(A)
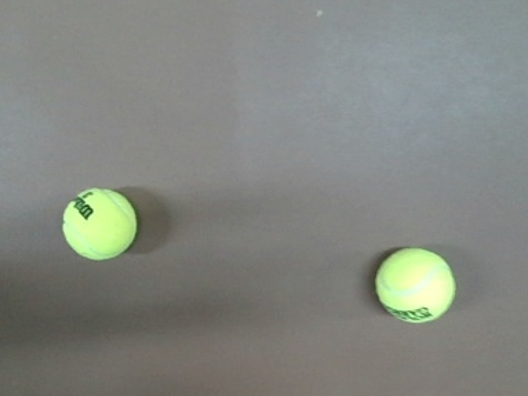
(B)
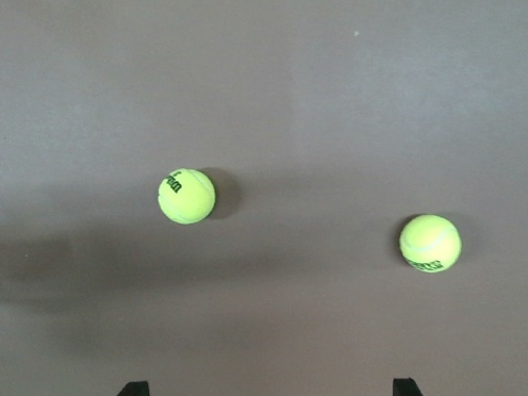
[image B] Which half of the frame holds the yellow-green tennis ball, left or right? right
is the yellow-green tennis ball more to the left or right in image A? right
